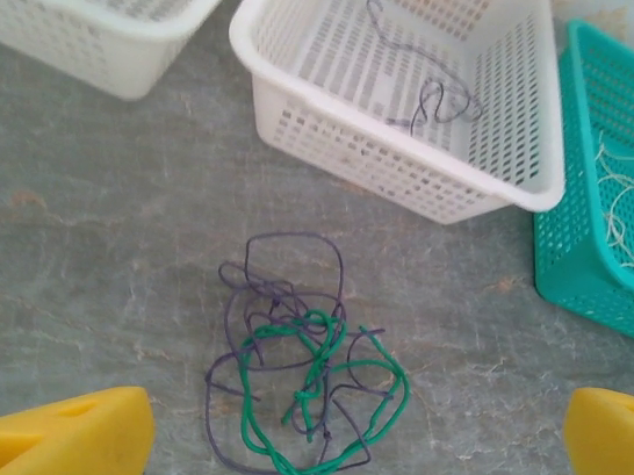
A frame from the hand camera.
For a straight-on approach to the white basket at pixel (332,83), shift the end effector 26 mm left and 17 mm up.
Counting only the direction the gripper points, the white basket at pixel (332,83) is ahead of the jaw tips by 394 mm.
